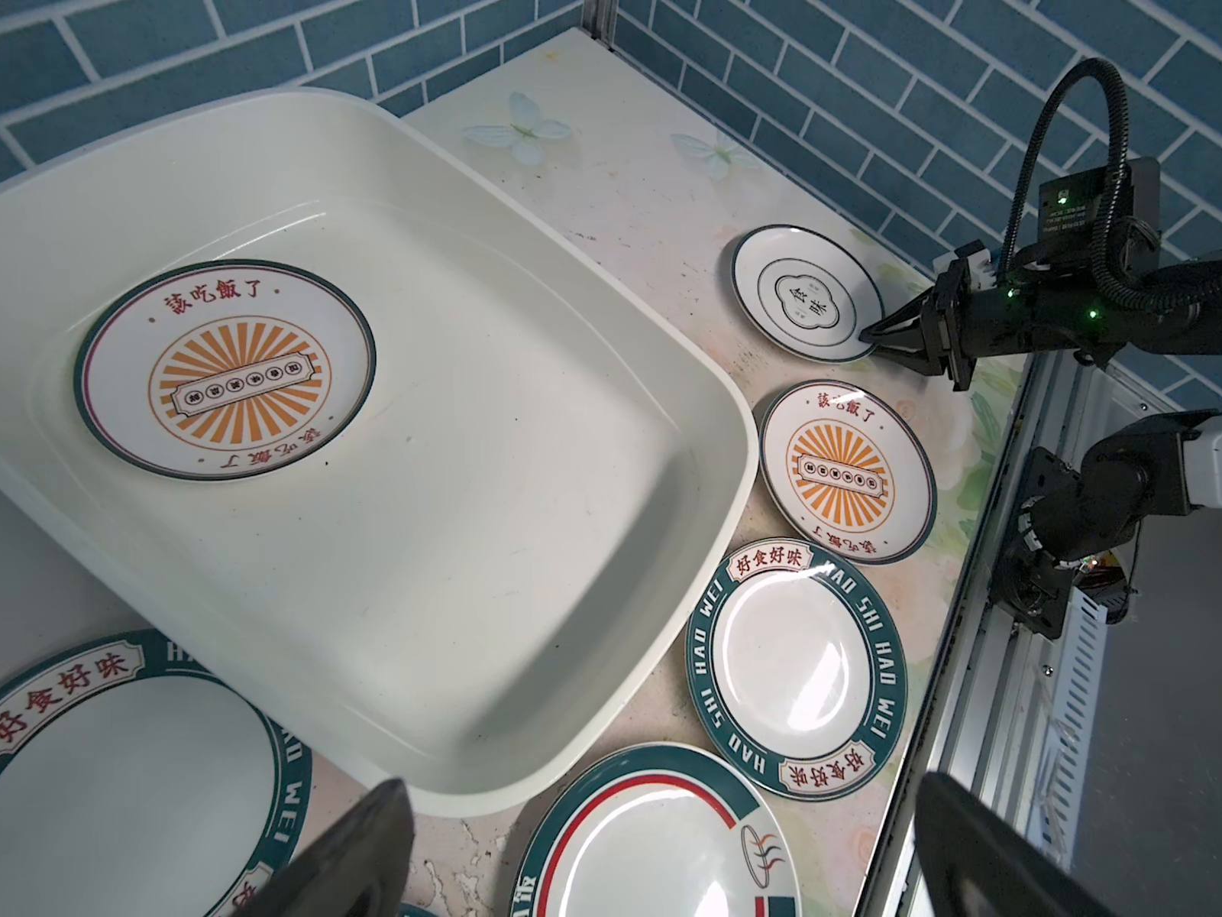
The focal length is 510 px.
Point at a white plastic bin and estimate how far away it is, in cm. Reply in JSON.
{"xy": [503, 556], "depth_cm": 37.4}
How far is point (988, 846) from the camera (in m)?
0.07
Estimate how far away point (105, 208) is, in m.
0.34
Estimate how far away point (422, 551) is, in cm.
36.0
